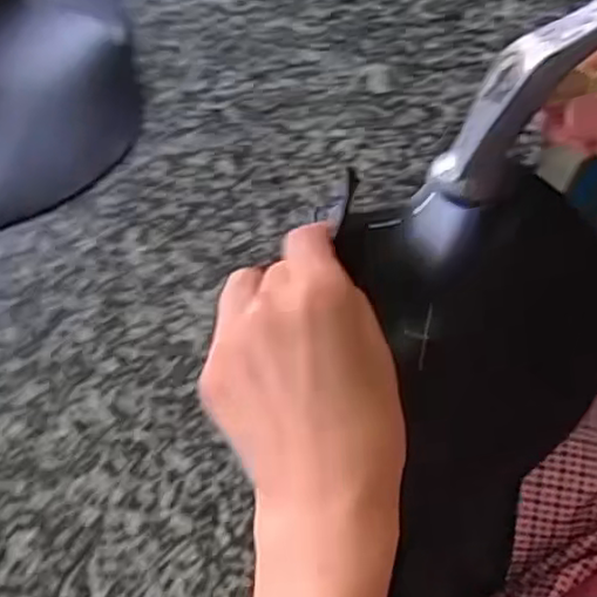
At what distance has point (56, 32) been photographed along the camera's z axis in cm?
48.1

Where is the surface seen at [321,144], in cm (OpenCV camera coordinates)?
(1.3, -8.6, 43.6)

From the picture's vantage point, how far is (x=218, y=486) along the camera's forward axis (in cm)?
35.5

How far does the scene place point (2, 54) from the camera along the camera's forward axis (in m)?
0.463

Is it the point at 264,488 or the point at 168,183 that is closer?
the point at 264,488

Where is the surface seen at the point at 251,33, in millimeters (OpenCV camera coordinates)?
(-28, -161, 474)

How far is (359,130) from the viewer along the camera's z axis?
439mm

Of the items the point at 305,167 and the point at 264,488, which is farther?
the point at 305,167

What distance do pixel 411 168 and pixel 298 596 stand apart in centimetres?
24.3

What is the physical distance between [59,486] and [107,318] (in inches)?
3.42

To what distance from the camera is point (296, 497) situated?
0.930 ft

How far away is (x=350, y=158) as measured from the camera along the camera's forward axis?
432mm

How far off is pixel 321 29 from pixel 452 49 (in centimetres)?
7.9

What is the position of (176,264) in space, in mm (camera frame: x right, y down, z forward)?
(-64, -17, 407)

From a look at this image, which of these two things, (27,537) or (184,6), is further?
(184,6)

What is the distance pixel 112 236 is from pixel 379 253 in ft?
0.472

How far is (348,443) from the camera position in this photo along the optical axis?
0.284 meters

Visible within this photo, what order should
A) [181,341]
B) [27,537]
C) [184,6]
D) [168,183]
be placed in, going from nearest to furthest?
[27,537], [181,341], [168,183], [184,6]

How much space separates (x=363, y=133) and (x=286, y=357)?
0.192 metres

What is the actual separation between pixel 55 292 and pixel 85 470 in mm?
98

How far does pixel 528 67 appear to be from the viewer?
12.07 inches

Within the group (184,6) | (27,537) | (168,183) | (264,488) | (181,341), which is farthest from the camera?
(184,6)

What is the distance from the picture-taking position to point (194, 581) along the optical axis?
0.337 metres
